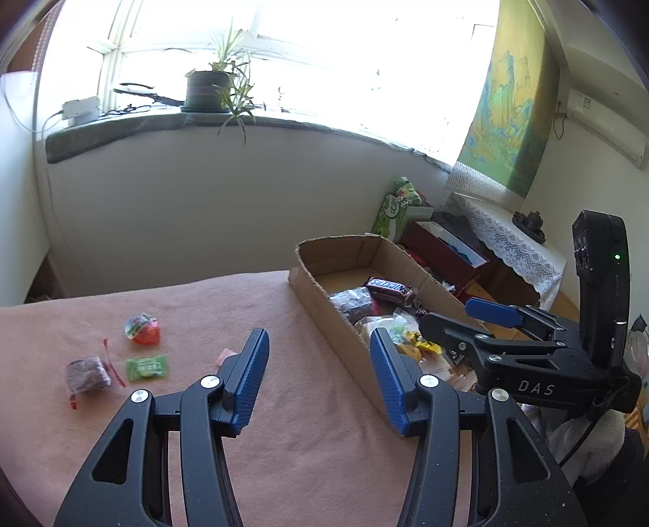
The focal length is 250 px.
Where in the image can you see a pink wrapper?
[224,354]

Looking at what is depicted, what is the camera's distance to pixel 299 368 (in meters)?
0.249

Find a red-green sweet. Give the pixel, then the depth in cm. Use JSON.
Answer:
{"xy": [142, 328], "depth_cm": 21.2}

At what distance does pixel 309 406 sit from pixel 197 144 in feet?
1.985

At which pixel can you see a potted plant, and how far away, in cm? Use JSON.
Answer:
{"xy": [209, 87], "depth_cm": 44.6}

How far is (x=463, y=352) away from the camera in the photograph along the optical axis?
0.123m

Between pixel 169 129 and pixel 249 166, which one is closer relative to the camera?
pixel 169 129

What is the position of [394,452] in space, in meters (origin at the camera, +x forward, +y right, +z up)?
(0.184, 0.071, -0.175)

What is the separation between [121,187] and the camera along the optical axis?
0.456m

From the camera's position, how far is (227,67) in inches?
17.05

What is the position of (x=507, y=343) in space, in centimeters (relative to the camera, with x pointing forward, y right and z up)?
(10.4, 10.2, -4.1)

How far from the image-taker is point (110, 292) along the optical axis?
592 millimetres

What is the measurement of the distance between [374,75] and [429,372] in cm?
176.5

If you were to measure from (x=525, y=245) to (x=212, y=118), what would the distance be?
1212 mm

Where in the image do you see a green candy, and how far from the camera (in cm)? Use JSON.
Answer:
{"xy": [146, 367], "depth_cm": 19.1}

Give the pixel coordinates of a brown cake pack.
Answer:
(87, 375)

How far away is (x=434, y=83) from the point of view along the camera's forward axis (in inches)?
55.89

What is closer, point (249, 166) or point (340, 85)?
point (249, 166)

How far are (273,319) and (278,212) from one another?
0.521 meters

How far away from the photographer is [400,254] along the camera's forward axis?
37.6 cm

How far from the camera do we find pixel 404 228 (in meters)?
0.912

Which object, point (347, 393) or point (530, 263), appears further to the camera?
point (530, 263)

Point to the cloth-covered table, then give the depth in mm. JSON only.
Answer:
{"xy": [284, 425], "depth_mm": 194}
